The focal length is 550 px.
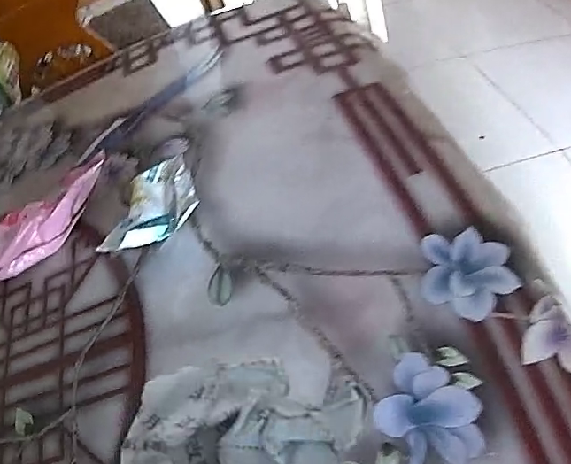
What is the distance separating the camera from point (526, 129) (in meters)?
1.488

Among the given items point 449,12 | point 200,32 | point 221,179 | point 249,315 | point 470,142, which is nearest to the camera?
point 249,315

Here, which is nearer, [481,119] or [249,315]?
[249,315]

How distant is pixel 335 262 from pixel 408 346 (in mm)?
74

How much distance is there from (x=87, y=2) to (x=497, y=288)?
6.520 feet

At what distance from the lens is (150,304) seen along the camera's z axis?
343mm

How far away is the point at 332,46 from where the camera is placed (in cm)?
51.6

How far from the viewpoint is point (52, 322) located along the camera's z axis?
1.168ft

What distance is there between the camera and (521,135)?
147.2 cm

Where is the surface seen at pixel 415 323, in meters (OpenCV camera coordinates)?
(0.070, 0.047, 0.285)

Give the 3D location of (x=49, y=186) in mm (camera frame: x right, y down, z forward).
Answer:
(-220, -50, 481)

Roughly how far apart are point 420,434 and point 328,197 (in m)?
0.177

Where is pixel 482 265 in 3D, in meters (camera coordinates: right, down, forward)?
(0.114, 0.016, 0.300)

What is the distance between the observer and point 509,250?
11.92 inches

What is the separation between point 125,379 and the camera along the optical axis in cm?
30.7

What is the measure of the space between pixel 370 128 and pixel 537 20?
1.961 m

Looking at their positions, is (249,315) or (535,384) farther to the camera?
(249,315)

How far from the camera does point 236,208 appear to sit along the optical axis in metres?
0.384

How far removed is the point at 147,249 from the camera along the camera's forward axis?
0.379m

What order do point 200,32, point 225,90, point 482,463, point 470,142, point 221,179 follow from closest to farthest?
point 482,463
point 221,179
point 225,90
point 200,32
point 470,142

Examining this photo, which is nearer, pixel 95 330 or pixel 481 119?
pixel 95 330

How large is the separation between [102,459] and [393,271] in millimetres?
199

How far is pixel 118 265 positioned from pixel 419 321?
0.700ft
